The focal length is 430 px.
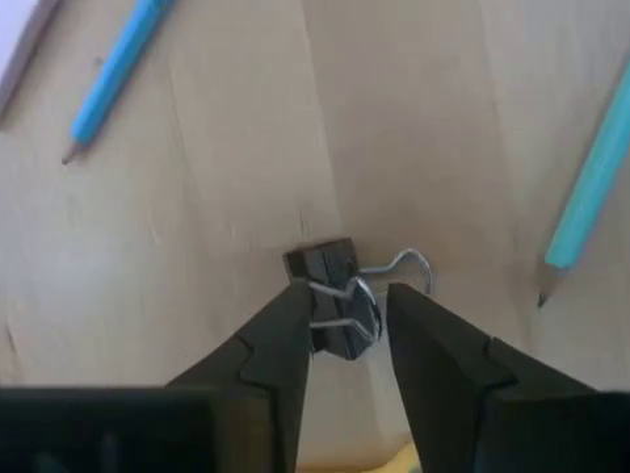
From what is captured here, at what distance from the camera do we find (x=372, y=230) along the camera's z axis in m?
0.124

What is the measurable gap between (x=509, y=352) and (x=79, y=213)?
0.470 ft

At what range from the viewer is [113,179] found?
0.472ft

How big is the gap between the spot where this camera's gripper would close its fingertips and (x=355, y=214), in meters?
0.029

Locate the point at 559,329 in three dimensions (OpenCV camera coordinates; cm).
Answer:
(6.7, 2.5, 11.5)

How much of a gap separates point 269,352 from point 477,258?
0.242 ft

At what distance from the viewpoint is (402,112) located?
11.8 centimetres

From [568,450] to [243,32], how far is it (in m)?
0.125

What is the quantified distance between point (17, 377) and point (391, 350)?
6.20 inches

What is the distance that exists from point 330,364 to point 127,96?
10.8cm

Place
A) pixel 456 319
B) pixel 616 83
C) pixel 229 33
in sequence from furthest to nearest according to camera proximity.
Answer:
pixel 229 33 > pixel 616 83 > pixel 456 319

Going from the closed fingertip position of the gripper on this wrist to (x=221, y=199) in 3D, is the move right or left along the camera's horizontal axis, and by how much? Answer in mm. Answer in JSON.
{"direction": "left", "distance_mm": 40}

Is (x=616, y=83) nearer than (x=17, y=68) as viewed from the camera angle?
Yes

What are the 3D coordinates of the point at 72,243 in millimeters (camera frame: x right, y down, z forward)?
(-87, 3, 152)

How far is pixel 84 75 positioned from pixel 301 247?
0.306 ft

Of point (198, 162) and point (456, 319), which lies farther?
point (198, 162)

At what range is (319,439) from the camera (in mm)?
139

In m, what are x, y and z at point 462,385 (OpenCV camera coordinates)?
(0.022, 0.022, 0.064)

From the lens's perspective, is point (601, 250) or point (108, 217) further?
point (108, 217)

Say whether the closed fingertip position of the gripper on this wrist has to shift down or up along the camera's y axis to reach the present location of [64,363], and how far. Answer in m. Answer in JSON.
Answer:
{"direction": "down", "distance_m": 0.030}

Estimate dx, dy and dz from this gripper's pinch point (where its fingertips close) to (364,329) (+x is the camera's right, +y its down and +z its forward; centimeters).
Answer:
(0.5, 0.9, 1.8)

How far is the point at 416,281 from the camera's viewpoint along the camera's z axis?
0.123 meters

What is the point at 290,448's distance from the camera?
69 millimetres

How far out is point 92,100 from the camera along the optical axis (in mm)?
138

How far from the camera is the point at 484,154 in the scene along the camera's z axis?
11.4 cm

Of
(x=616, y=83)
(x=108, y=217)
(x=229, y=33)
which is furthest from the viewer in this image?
(x=108, y=217)

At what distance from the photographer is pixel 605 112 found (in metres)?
0.105
